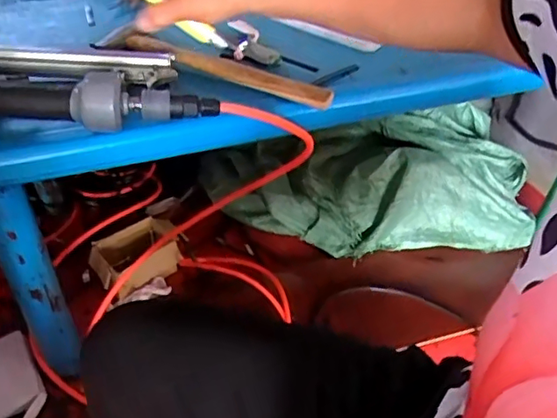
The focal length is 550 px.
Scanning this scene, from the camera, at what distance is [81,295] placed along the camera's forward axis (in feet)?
3.246

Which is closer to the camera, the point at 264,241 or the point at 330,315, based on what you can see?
the point at 330,315

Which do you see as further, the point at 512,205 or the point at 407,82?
the point at 512,205

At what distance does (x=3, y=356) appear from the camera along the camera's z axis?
2.746 ft

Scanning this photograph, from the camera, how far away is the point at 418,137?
111.6cm

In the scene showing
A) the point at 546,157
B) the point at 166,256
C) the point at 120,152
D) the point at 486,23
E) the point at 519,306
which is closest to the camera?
the point at 519,306

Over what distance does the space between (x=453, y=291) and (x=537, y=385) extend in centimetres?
86.6

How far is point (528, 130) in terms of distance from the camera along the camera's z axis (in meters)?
1.393

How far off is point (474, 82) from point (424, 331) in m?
0.489

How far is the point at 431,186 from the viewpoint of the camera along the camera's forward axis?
3.540ft

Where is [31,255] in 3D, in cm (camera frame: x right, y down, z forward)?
(-30.4, 5.8, 65.8)

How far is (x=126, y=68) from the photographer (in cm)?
56.3

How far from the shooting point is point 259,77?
58.7cm

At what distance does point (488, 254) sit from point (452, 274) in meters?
0.089

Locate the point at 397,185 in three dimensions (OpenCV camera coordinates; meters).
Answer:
(0.227, -0.044, 1.062)

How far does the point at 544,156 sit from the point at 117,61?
109.2 cm

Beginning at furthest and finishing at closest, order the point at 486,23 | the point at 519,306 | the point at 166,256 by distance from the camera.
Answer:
the point at 166,256
the point at 486,23
the point at 519,306

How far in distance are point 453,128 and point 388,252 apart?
28.5 cm

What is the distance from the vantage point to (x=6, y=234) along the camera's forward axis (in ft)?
2.029

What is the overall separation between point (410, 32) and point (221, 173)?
28.58 inches

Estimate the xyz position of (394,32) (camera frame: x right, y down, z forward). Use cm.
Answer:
(8.8, -13.5, 42.4)

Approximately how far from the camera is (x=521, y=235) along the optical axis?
1116 mm
